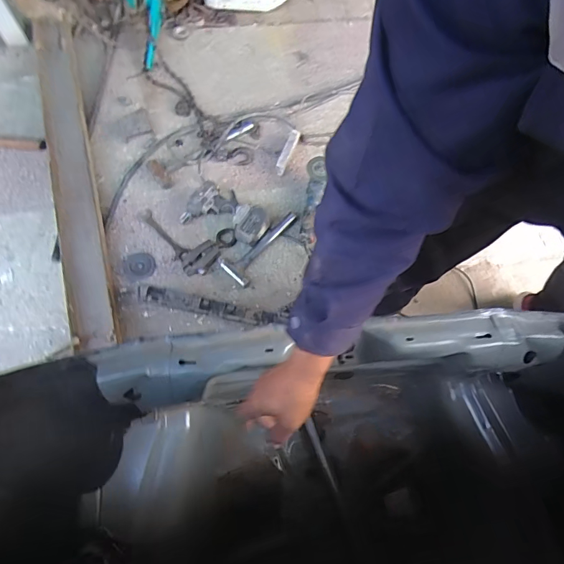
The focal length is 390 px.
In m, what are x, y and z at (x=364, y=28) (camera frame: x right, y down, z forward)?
(0.338, -1.039, 1.594)

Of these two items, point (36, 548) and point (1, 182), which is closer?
point (36, 548)

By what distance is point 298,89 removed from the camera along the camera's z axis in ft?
4.917

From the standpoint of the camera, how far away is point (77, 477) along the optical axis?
2.323 ft

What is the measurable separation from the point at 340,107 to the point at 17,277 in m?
1.242

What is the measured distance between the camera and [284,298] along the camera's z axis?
1219mm

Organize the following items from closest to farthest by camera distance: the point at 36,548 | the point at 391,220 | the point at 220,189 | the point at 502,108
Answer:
the point at 502,108, the point at 391,220, the point at 36,548, the point at 220,189

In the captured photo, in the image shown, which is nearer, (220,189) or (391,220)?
(391,220)

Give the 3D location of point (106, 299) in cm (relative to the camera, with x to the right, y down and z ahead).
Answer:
(-52.2, 5.3, 116.5)

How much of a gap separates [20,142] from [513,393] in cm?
173.3

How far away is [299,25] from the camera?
5.198ft

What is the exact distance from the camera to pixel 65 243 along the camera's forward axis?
1.173m

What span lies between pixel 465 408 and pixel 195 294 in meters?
0.798

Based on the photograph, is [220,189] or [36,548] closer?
[36,548]

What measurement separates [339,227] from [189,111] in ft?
4.206

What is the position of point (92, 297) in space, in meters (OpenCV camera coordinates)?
(-0.558, 0.047, 1.151)

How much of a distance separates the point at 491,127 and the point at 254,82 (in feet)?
4.660

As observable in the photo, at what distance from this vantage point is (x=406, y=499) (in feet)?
3.188

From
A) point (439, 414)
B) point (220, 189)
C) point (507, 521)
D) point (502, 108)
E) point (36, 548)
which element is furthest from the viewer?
point (220, 189)

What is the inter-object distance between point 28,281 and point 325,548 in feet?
3.677

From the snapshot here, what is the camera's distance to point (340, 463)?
1038mm

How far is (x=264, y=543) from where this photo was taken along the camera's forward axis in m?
0.936

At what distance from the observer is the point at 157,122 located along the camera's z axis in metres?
1.440
